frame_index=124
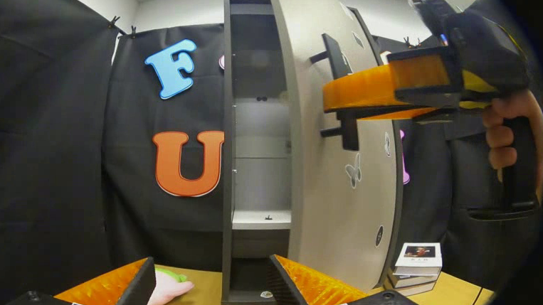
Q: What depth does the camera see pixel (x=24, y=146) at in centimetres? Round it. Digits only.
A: 42
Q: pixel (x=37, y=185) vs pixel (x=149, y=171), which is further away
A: pixel (x=149, y=171)
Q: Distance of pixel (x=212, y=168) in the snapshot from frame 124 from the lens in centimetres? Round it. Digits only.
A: 82
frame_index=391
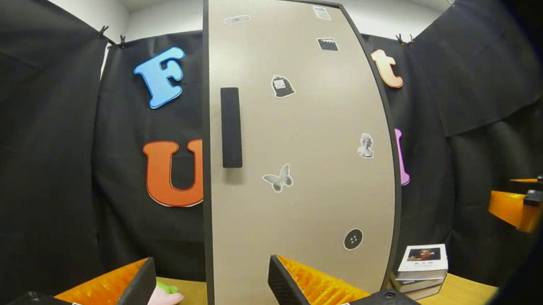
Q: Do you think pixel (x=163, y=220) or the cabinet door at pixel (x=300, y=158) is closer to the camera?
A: cabinet door at pixel (x=300, y=158)
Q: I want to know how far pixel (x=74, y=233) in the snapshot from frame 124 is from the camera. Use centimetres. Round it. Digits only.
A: 58
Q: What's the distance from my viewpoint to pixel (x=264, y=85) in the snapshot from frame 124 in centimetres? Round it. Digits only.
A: 70
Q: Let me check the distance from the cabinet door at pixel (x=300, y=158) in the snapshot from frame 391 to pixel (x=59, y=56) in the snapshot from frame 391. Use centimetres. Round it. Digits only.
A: 101
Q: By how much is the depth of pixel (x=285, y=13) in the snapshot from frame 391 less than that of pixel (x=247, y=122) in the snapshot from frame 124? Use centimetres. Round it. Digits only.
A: 21
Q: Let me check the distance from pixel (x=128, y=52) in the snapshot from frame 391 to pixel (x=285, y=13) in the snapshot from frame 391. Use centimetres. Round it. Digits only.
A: 89
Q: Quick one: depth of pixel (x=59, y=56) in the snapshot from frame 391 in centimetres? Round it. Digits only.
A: 54
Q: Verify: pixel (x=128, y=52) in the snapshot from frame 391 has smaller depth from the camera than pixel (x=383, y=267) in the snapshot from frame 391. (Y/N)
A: N
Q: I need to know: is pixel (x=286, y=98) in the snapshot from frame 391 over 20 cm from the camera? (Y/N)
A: Y
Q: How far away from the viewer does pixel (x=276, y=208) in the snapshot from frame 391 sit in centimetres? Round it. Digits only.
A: 37
